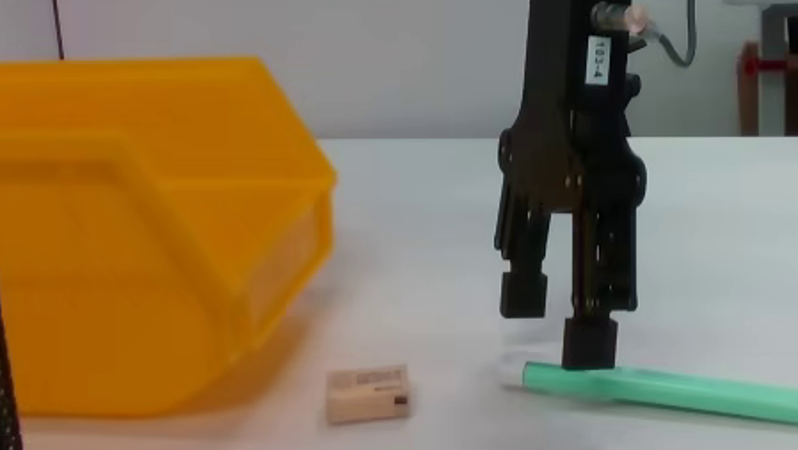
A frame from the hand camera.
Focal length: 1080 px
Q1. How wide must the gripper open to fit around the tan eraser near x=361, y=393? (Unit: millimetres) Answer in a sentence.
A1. The true width of the tan eraser near x=361, y=393 is 20 millimetres.

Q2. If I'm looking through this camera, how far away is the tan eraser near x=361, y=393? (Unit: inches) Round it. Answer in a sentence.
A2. In camera coordinates, the tan eraser near x=361, y=393 has a depth of 16 inches.

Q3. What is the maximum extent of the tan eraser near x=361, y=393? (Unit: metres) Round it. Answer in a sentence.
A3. The longest side of the tan eraser near x=361, y=393 is approximately 0.03 metres.

